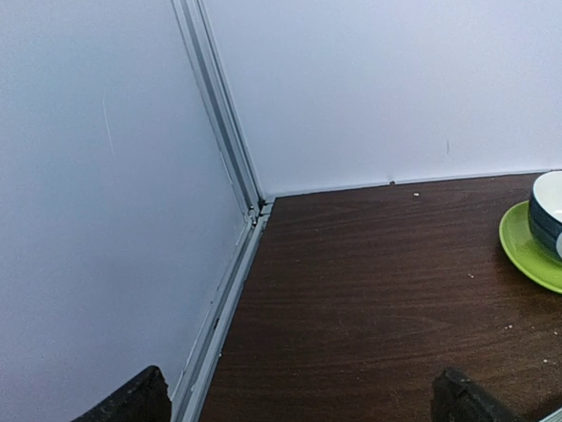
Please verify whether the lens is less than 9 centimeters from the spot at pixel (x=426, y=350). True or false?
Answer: False.
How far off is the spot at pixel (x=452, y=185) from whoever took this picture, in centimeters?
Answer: 40.0 centimeters.
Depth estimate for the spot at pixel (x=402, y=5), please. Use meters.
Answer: 0.334 meters.
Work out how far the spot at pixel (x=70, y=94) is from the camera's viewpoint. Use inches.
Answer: 7.9 inches.
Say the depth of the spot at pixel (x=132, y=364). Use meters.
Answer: 0.225 meters.
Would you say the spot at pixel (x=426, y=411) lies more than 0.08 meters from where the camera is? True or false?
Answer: True.
